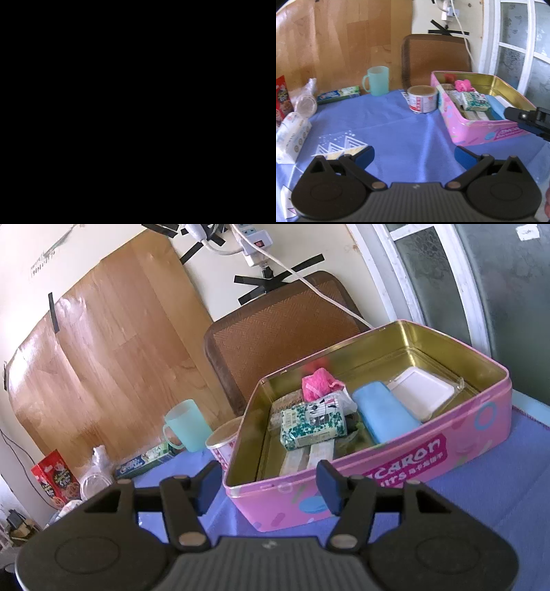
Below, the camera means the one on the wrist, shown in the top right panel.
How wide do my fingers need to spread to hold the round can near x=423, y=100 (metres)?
Just about 0.075m.
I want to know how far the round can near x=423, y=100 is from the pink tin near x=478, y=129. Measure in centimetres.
My estimate is 16.2cm.
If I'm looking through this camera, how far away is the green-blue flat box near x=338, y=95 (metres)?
About 0.432m.
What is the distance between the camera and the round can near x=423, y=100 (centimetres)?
33.1cm from the camera.
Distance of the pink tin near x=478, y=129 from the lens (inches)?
Somewhere near 8.8in.
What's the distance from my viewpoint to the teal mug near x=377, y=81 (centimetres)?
42.9cm from the camera.
